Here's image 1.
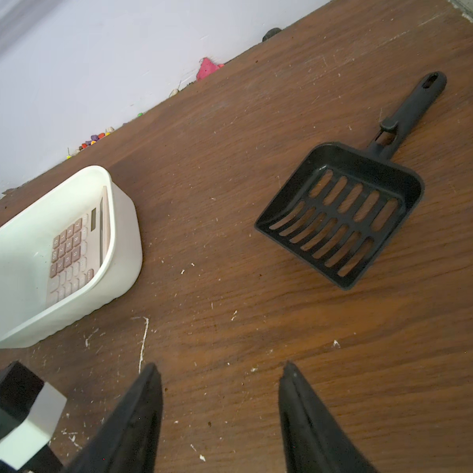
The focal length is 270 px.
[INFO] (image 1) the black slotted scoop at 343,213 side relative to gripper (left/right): right
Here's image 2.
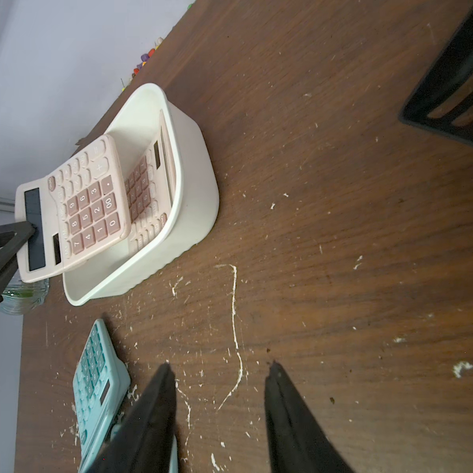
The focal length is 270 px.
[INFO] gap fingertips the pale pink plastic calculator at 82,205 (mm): 239
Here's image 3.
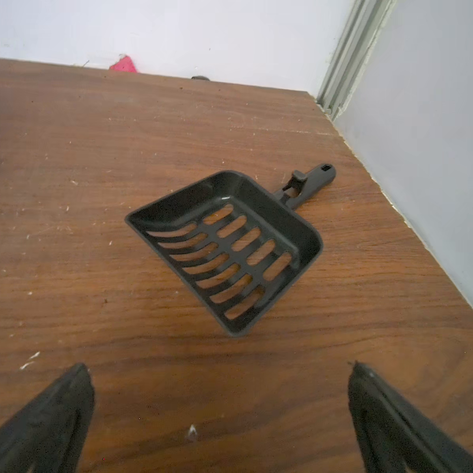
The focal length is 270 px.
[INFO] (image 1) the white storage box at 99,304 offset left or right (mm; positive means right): -141
